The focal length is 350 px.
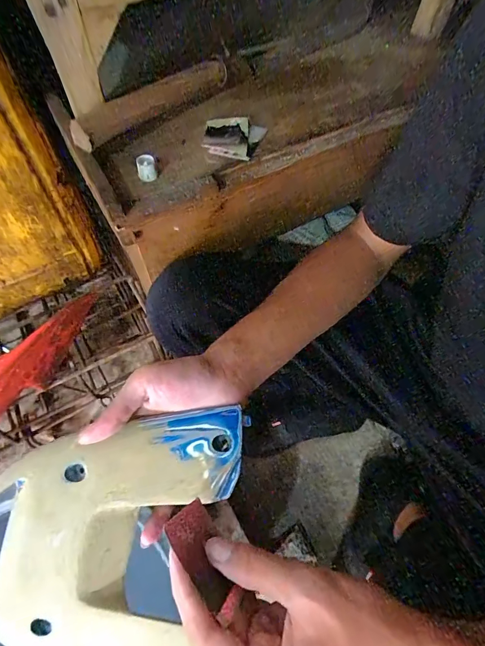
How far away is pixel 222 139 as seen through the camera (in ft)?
1.170

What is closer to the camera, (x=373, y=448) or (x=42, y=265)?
(x=42, y=265)

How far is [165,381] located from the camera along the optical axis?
10.18 inches

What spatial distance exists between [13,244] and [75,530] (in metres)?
0.338

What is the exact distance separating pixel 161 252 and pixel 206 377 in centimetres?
18.0

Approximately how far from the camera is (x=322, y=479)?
0.656 m

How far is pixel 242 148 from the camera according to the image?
1.155 ft

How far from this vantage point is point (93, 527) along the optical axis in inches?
9.54

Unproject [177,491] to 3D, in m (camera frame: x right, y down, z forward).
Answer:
(-0.046, 0.120, 0.252)

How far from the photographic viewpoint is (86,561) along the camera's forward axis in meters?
0.240

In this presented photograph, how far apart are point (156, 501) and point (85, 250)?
15.22 inches

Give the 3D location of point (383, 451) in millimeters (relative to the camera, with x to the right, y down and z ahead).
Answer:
(268, 244, 672)

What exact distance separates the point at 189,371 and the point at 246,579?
0.135 meters

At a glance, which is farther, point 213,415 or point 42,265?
point 42,265

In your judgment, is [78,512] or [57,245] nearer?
[78,512]

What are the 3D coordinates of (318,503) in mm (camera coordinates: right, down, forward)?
(138, 324, 636)

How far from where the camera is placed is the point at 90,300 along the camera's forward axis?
2.119 feet

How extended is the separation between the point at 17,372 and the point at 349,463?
1.867 feet

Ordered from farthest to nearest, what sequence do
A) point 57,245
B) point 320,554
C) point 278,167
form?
point 320,554
point 57,245
point 278,167

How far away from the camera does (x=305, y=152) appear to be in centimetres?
37.7

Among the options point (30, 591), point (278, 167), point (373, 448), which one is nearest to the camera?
point (30, 591)

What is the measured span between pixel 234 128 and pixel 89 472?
0.342m

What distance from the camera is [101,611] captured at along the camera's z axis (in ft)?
0.779
